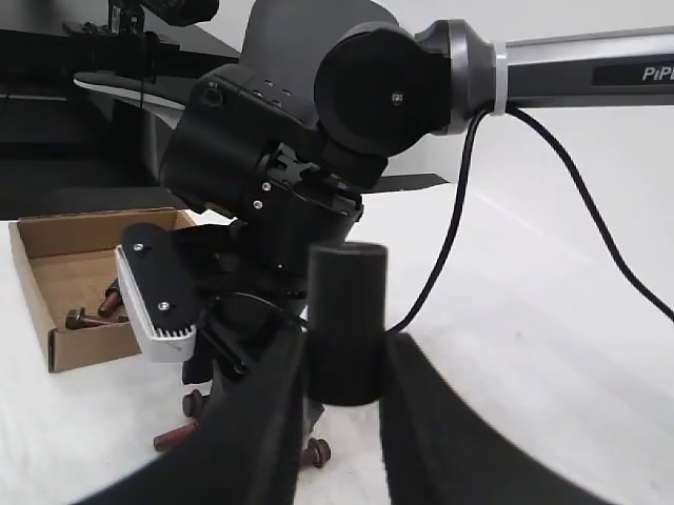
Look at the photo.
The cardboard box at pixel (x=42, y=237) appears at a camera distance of 471 millimetres.
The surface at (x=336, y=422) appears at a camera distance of 400 millimetres.
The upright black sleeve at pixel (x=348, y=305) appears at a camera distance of 112 millimetres.
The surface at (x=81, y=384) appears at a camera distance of 370 millimetres.
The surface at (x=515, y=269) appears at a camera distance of 733 millimetres.
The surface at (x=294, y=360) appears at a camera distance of 99 millimetres.
